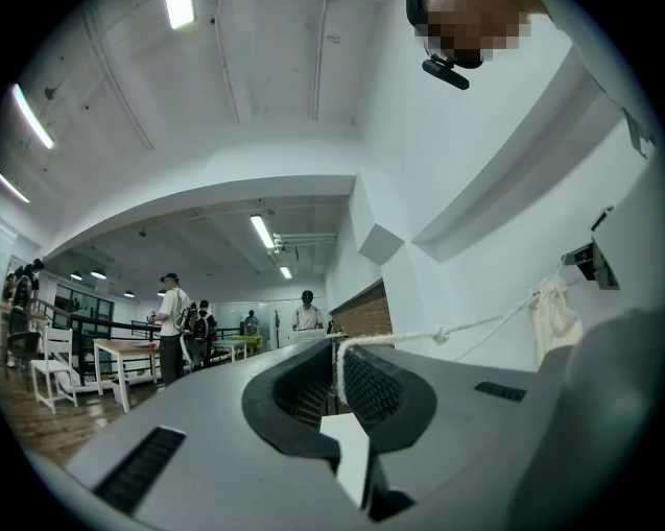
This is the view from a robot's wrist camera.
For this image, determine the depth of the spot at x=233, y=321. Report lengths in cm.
500.2 centimetres.
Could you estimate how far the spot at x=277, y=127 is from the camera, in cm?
131.3 centimetres.
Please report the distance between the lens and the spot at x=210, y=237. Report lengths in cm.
352.2 centimetres.
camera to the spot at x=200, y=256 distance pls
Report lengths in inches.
168.5 inches.
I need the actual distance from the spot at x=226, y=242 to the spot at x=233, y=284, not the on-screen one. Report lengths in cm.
204.1 centimetres.
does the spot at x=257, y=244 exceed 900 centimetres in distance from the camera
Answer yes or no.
No.
